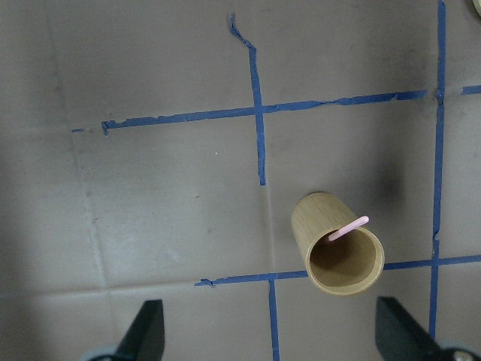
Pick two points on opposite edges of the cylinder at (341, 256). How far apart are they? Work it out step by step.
True span ≈ 13.8 cm
Edge pixels: (293, 208), (370, 285)
Apparent span = sqrt((370 - 293)^2 + (285 - 208)^2) = 109 px
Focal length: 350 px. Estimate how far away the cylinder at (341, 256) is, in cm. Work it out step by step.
Depth = focal length * true span / apparent span = 350 * 13.8 / 109 = 44.3 cm
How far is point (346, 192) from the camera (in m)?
0.48
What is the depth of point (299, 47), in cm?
43.6
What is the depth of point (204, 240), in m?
0.49
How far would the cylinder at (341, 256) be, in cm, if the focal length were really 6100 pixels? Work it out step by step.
Depth = focal length * true span / apparent span = 6100 * 13.8 / 109 = 772.3 cm
